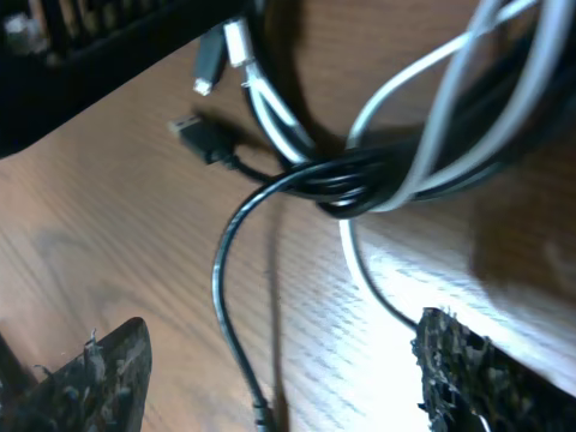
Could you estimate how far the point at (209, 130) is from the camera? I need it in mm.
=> 156 mm
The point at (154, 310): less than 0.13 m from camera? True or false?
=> false
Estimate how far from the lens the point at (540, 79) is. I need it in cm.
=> 7.6 cm
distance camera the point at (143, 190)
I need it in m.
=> 0.205 m
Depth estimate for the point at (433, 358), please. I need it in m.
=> 0.089 m
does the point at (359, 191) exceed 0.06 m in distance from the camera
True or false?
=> true
